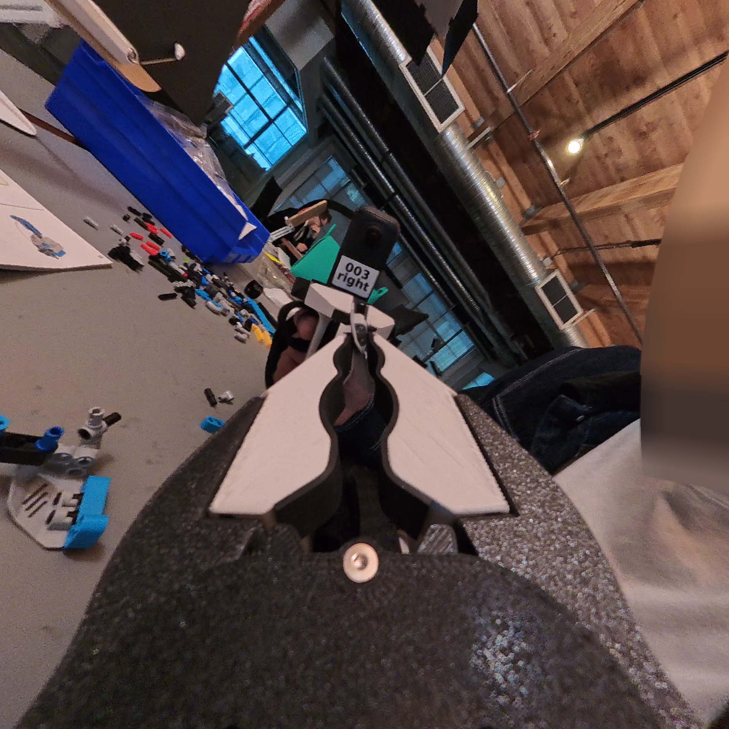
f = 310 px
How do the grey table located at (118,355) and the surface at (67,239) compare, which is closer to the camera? grey table located at (118,355)
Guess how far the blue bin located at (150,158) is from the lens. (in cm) 43.5
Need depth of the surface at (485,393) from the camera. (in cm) 43.7
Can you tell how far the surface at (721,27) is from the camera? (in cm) 178.1
